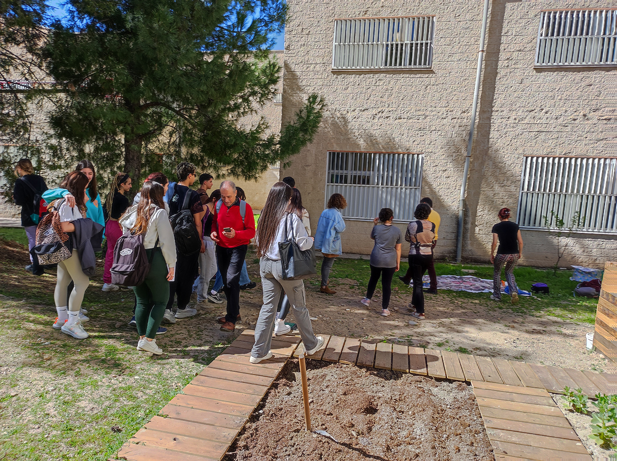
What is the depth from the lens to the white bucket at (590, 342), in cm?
516.8
